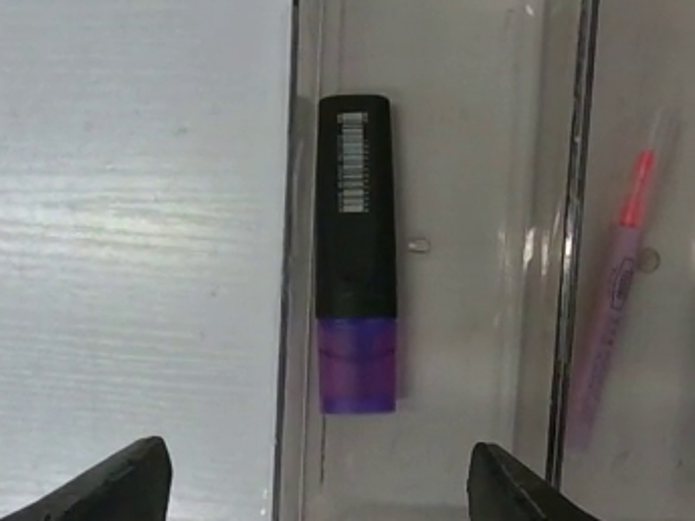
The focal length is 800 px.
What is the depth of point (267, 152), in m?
0.27
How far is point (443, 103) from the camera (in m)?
0.27
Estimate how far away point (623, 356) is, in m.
0.28
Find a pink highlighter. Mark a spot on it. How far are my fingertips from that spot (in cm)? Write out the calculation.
Where the fingertips would meet: pixel (315, 460), depth ≈ 14.9 cm
Pink highlighter: pixel (625, 239), depth ≈ 26.7 cm
Ahead = object depth - fingertip depth = 26.7 - 14.9 = 11.8 cm
Right of the fingertips ≈ 10.0 cm
Down from the fingertips ≈ -6.0 cm
Distance = sqrt(ahead^2 + right^2 + down^2) = sqrt(11.8^2 + 10.0^2 + (-6.0)^2) = 16.6 cm
